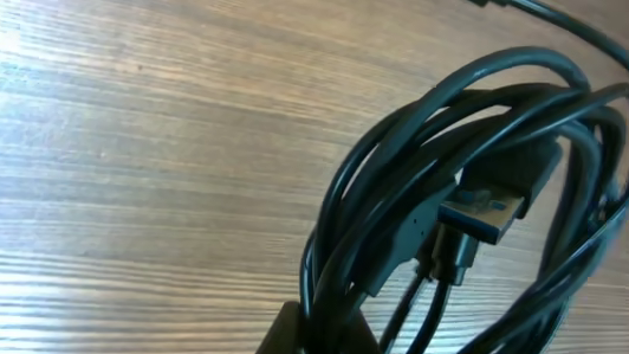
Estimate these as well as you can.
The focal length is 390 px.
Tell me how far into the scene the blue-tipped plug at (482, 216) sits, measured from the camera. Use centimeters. About 12.1cm from the camera.
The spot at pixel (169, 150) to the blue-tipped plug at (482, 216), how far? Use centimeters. My estimate is 21.8cm.
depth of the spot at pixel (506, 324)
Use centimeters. Maybe 13.2cm.
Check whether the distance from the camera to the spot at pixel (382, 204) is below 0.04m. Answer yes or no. no
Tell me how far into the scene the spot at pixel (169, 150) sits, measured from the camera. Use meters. Roughly 0.271m.
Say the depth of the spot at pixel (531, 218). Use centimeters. Estimated at 38.4cm.
